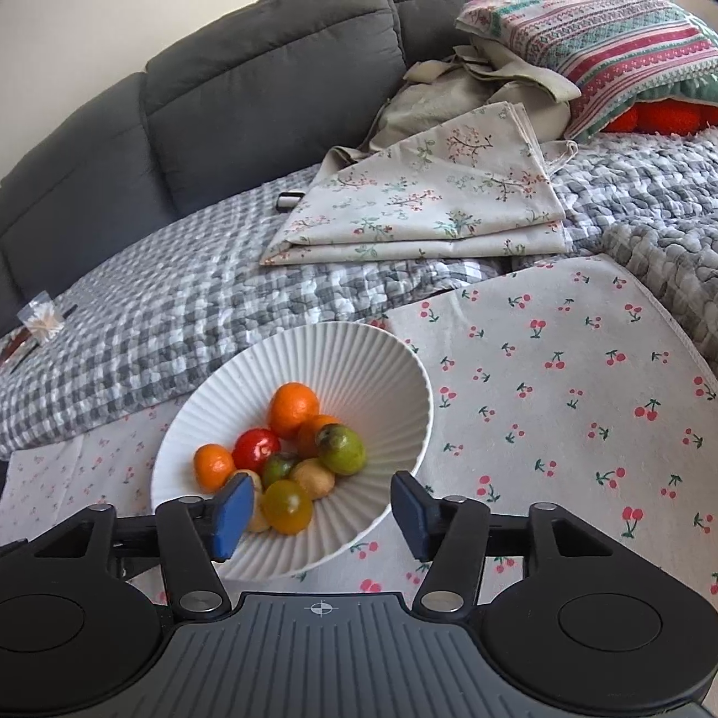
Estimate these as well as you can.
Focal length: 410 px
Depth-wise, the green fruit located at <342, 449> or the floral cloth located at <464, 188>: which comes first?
That would be the green fruit.
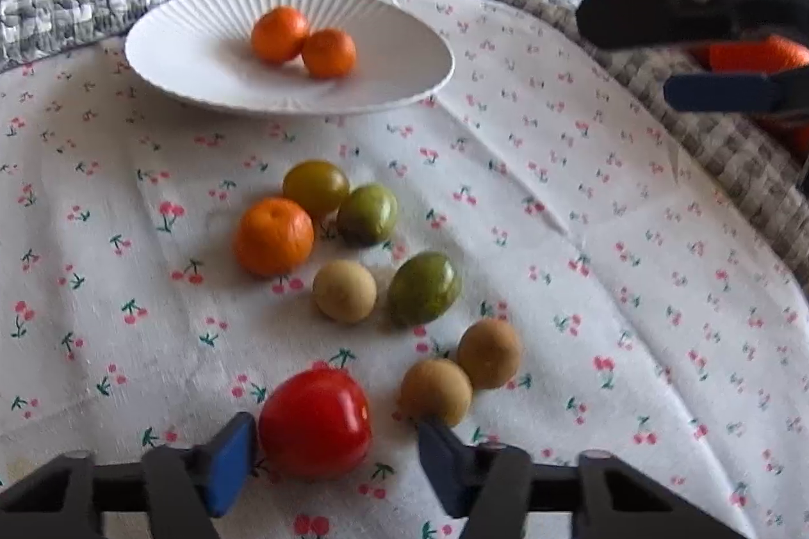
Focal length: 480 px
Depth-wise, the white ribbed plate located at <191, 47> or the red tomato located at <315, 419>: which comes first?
That would be the red tomato.
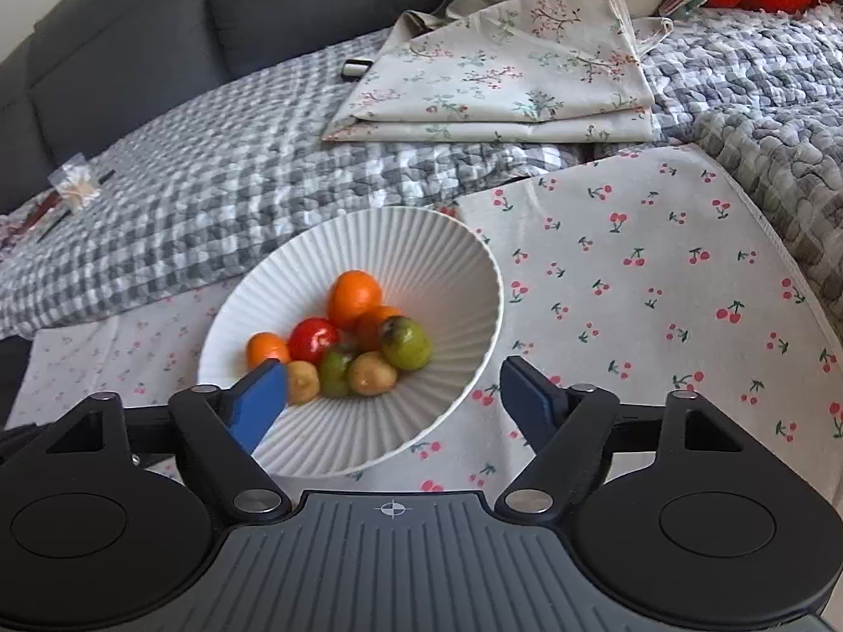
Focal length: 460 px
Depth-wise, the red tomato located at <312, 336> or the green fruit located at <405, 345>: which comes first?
That would be the green fruit.
